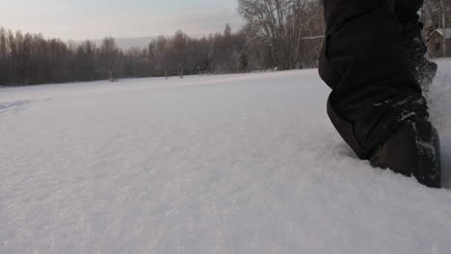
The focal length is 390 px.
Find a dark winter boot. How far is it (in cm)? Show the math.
Location: (412, 153)
Endpoints: (382, 145), (439, 160)
Size in pixels = √((439 - 382)² + (160 - 145)²) = 59 px
Real size ≈ 14.0 cm
Distance = focal length × real size / size in pixels = 390 × 14.0 / 59 = 92.5 cm
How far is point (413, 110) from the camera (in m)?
0.97
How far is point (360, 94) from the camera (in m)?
1.05
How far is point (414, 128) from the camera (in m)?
0.92
